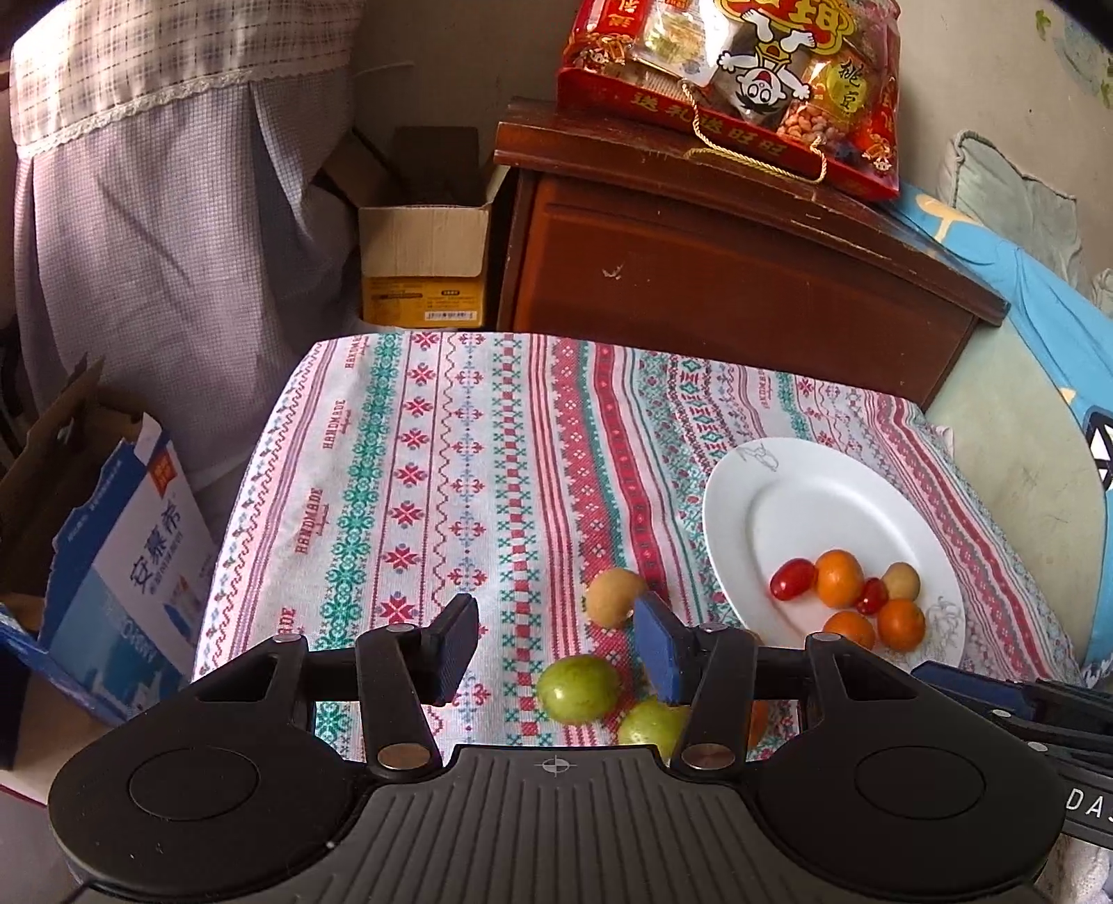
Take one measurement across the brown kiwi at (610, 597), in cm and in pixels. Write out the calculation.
Real size ≈ 2.9 cm
Opposite edges: (595, 624), (628, 569)
Size in pixels = √((628 - 595)² + (624 - 569)²) = 64 px
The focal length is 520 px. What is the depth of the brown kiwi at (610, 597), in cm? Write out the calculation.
Distance from the camera = focal length × real size / size in pixels = 520 × 2.9 / 64 = 23.6 cm
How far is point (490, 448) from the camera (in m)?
0.308
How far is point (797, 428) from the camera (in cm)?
38.7
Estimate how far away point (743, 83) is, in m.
0.389
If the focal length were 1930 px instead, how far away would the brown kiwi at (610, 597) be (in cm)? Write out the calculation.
Distance from the camera = focal length × real size / size in pixels = 1930 × 2.9 / 64 = 87.5 cm
